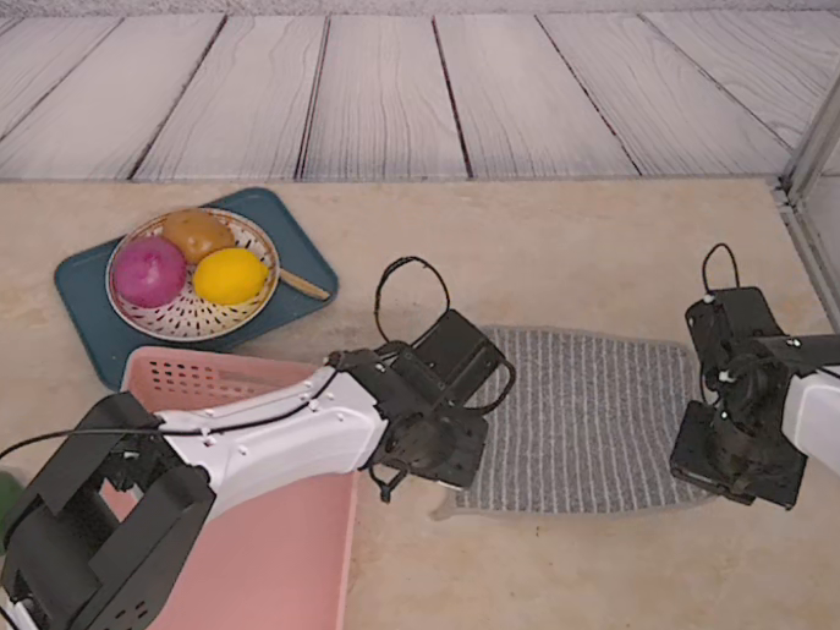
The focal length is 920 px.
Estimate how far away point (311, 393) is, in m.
0.63
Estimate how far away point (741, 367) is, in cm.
65.4
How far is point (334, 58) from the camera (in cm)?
112.2
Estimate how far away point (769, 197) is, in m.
1.23
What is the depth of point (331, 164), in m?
1.26
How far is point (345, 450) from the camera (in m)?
0.64
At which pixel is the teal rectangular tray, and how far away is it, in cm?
(294, 251), 115.4 cm
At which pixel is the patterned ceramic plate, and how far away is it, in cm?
(187, 318), 108.4 cm
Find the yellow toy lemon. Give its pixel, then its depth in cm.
(226, 275), 108.3 cm
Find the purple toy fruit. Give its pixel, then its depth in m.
(147, 270), 1.057 m
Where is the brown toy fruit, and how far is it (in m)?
(198, 234), 1.110 m
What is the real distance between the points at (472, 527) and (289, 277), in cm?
37.3
